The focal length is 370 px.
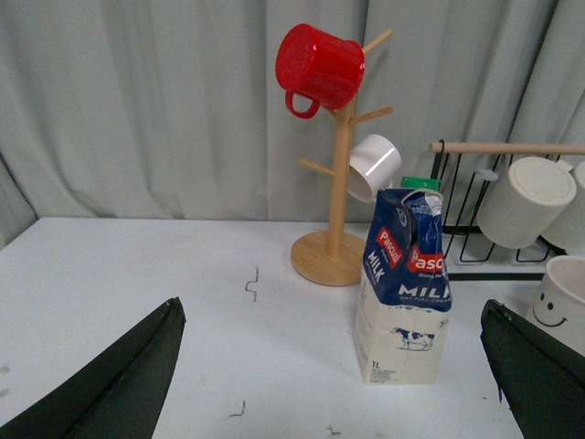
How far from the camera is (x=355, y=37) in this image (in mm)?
456

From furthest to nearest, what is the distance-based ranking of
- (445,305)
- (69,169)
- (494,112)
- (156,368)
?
(69,169), (494,112), (445,305), (156,368)

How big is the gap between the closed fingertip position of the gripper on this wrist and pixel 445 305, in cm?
23.5

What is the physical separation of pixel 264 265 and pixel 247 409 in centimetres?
21.8

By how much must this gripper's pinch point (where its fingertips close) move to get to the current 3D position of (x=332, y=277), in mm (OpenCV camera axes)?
(44, 48, 386)

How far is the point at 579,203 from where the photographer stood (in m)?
0.427

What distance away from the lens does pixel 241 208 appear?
0.607 meters

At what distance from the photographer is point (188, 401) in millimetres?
345

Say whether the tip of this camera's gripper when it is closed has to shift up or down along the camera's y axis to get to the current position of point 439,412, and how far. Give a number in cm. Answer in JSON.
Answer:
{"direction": "down", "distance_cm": 15.4}

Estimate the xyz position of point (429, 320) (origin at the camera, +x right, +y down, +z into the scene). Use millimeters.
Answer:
(117, 81, 310)

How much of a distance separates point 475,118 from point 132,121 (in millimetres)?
485

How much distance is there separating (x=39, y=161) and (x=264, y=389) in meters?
0.475

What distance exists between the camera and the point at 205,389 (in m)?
0.357

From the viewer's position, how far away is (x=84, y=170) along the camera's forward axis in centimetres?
56.4

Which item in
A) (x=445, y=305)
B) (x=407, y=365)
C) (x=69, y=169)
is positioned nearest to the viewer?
(x=445, y=305)

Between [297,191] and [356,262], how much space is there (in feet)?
0.494

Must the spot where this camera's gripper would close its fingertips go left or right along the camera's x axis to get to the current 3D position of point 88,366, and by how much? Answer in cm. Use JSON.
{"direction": "left", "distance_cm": 5.0}

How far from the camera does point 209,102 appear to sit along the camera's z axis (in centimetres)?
49.5

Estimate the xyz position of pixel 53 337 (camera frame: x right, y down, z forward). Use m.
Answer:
(-0.270, 0.127, 0.408)

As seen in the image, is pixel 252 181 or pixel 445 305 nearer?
pixel 445 305

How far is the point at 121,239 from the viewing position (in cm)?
57.6

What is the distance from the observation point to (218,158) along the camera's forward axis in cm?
54.6

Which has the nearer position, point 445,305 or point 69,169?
point 445,305

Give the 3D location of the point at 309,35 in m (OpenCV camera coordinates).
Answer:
(0.016, -0.179, 0.342)

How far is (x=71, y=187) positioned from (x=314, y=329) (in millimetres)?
452

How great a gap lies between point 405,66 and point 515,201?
0.710 feet

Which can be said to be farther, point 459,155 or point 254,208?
point 254,208
